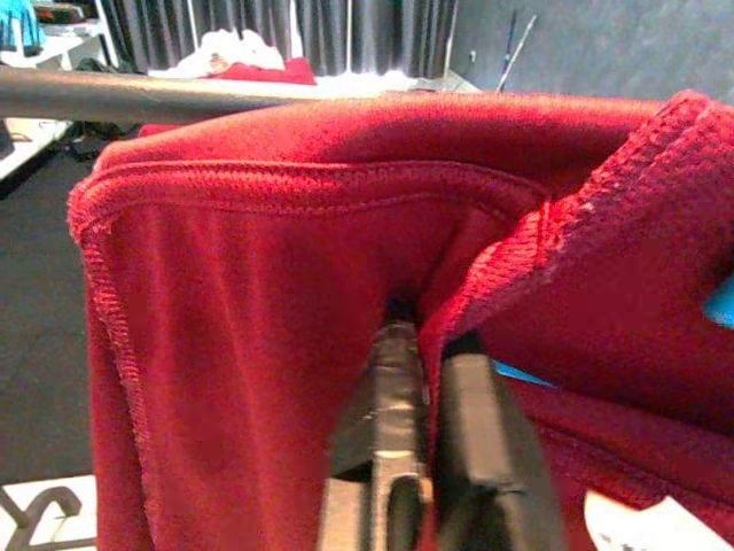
> From this vantage point, how far off is the surface at [337, 321]?
107 mm
> Which of the surface at [170, 429] and the surface at [518, 220] is the camera farther from?
the surface at [170, 429]
> Say the depth of the surface at [411, 279].
97 mm
